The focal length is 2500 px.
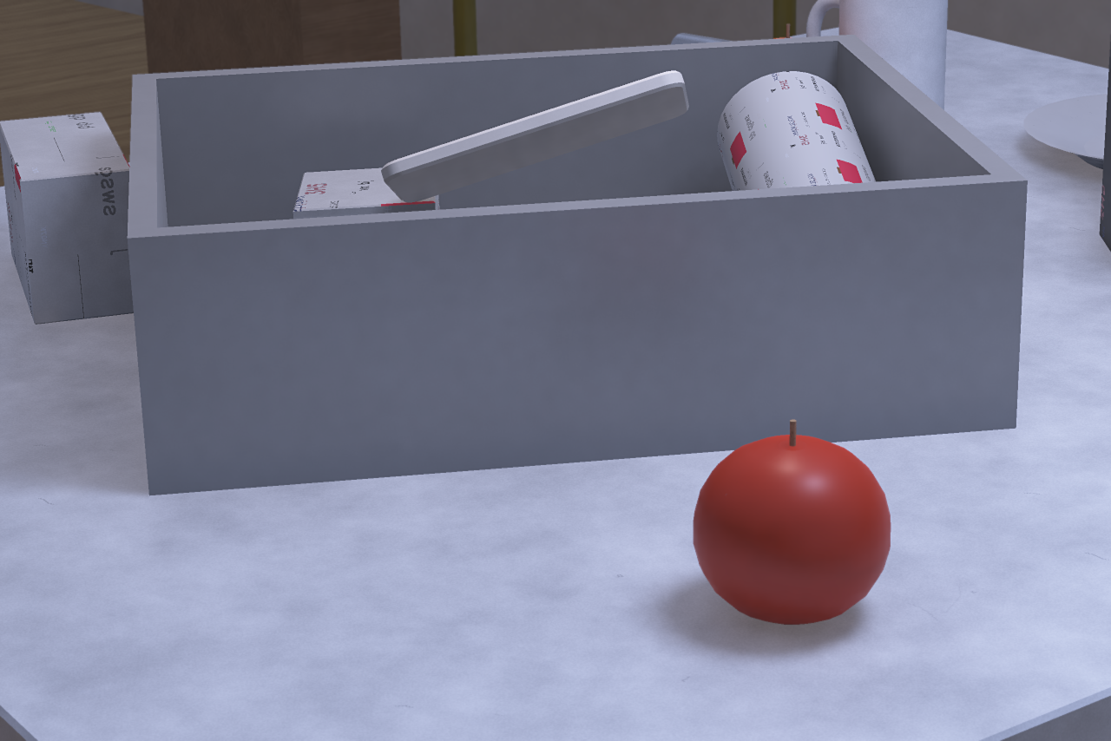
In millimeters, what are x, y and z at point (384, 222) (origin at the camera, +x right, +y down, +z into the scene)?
(-74, -64, 1087)

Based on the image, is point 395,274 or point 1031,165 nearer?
point 395,274

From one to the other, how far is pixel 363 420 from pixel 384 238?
0.280ft

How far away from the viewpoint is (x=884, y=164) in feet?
4.304

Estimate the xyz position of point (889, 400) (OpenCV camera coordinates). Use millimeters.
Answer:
(154, 14, 1152)

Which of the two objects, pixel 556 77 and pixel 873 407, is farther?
pixel 556 77

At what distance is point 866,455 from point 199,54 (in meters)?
3.077

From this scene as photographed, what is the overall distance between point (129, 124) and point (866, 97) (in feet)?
11.524

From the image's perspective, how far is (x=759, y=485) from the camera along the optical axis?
3.113 ft

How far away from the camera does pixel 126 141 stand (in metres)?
4.584

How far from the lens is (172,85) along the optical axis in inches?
52.86

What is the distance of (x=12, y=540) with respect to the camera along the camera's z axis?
1.072 meters

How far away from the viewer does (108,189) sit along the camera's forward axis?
1.321 metres

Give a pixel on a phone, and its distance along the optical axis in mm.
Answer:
(537, 137), 1183 mm

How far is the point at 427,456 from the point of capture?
112.7cm

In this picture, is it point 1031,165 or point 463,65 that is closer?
point 463,65

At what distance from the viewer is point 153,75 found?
4.423 feet

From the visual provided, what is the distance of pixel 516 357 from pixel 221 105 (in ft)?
1.035
